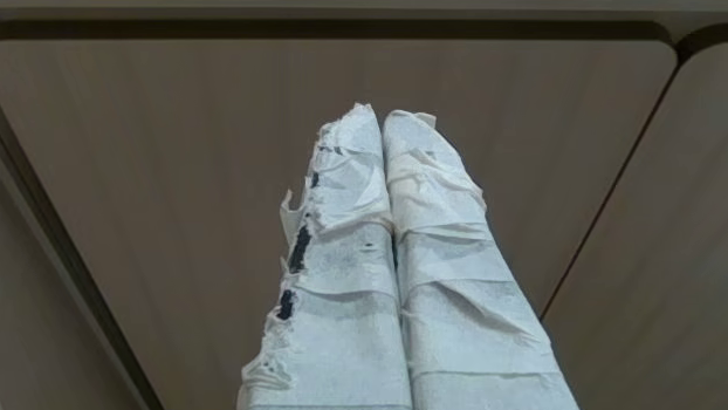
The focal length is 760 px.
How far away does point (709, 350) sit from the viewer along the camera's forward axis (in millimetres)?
820

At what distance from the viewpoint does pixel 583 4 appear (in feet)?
1.359

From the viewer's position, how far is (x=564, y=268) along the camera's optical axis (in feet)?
2.176

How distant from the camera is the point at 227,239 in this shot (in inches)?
24.15

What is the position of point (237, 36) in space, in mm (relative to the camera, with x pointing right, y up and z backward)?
(-72, 95, -424)

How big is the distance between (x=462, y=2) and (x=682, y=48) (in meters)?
0.141

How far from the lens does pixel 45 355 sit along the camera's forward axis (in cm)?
68.3

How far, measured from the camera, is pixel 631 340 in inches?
31.33

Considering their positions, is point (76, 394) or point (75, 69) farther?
point (76, 394)

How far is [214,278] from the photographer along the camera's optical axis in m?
0.669

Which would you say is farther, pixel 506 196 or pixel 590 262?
pixel 590 262

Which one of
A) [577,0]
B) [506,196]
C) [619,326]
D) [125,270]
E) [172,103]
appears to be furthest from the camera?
[619,326]

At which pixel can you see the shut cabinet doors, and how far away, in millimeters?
(207, 175), 536 millimeters

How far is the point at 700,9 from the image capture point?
1.380ft

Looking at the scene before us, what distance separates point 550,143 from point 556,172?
36mm

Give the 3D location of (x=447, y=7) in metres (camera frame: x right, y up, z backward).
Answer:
(0.045, 0.107, -0.413)

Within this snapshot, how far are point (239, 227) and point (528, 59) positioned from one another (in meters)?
0.266

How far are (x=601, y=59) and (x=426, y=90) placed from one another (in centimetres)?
10.2
